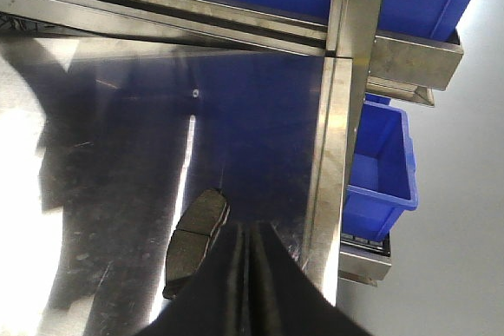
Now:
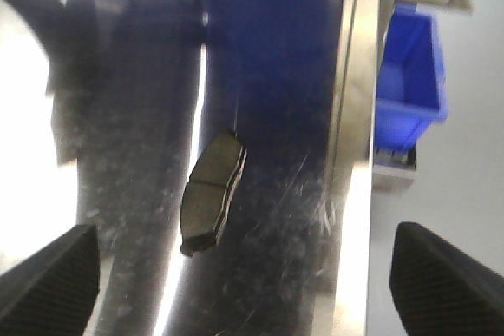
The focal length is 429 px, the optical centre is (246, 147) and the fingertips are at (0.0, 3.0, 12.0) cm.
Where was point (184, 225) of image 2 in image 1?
[169, 268]
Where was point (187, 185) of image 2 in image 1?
[174, 233]
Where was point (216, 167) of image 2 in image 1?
[202, 218]
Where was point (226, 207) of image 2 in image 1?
[208, 254]
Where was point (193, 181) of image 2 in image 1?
[180, 230]
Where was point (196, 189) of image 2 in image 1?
[182, 237]
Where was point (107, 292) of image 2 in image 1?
[88, 329]
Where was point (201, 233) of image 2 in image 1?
[184, 276]
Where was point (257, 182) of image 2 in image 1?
[238, 233]
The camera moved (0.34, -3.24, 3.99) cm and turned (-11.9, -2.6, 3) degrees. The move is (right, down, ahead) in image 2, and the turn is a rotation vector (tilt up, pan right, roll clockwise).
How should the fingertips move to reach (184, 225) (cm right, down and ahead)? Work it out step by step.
In image 1: (169, 268)
Lens distortion: small
With the camera's turn undone = (169, 268) rotated by (11.9, 2.6, -3) degrees = (195, 179)
Shift in y = 179 - 225 = -46 px
Pixels from centre = 179 - 147 = 32 px
Depth = (focal length * move down - pixels from centre * move ahead) / shift = (429 * (-3.24) - 32 * 3.99) / (-46) = (-1389.96 - 127.68) / (-46) = -1517.64 / (-46) = 33.0 cm
Right of the camera = (x - centre x) * depth / focal length = (184 - 246) * 33.0 / 429 = -4.8 cm
Down from the camera = (y - centre y) * depth / focal length = (225 - 147) * 33.0 / 429 = 6.0 cm
From the fingertips = (right, down, depth) - fingertips = (-4.8, 6.0, 33.0) - (0.0, 3.0, 12.0) = (-4.8, 3.0, 21.0) cm
Would the fingertips close on that exact spot? no
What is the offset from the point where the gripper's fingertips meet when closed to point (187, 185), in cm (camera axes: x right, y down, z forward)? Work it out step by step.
In image 1: (174, 233)
Lens distortion: small
With the camera's turn undone = (174, 233) rotated by (11.9, 2.6, -3) degrees = (197, 146)
Shift in y = 146 - 185 = -39 px
Pixels from centre = 146 - 147 = -1 px
Depth = (focal length * move down - pixels from centre * move ahead) / shift = (429 * (-3.24) - (-1) * 3.99) / (-39) = (-1389.96 - (-3.99)) / (-39) = -1385.97 / (-39) = 35.5 cm
Right of the camera = (x - centre x) * depth / focal length = (187 - 246) * 35.5 / 429 = -4.9 cm
Down from the camera = (y - centre y) * depth / focal length = (185 - 147) * 35.5 / 429 = 3.1 cm
From the fingertips = (right, down, depth) - fingertips = (-4.9, 3.1, 35.5) - (0.0, 3.0, 12.0) = (-4.9, 0.1, 23.5) cm
Would the fingertips close on that exact spot? no
